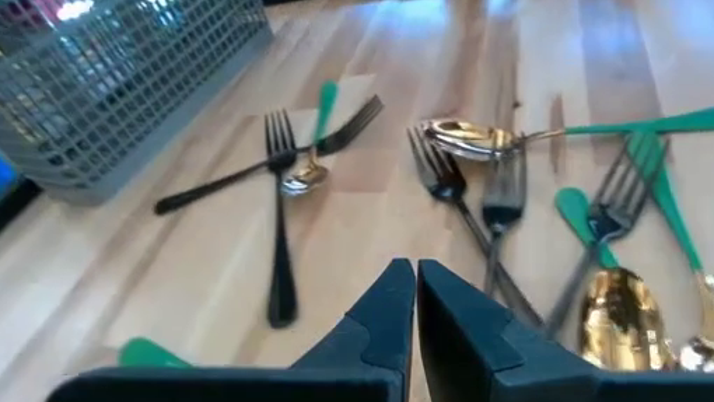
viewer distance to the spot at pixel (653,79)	0.327 meters
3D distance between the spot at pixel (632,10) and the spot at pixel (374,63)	0.238 meters
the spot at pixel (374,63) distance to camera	0.456 meters
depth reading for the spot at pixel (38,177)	0.401 meters
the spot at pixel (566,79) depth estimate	0.355 meters
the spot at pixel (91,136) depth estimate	0.388 meters
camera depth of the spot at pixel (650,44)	0.359 meters
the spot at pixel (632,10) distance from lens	0.401 meters
